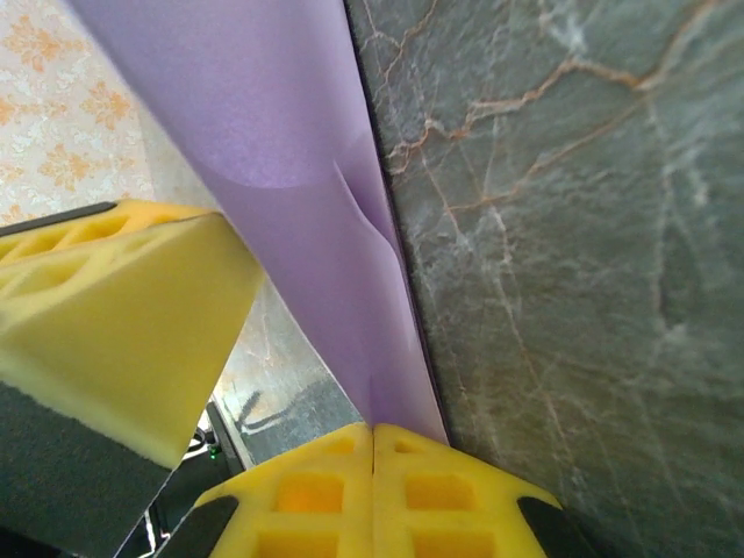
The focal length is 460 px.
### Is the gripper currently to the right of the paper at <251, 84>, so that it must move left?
yes

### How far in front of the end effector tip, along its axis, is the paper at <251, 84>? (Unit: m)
0.023 metres in the pointing direction.

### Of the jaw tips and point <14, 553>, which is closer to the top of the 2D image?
The jaw tips are nearer the top of the 2D image than point <14, 553>.

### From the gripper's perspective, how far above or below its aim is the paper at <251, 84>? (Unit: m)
Offset is 0.068 metres up.

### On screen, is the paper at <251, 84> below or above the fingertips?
In the image, the paper at <251, 84> is above the fingertips.

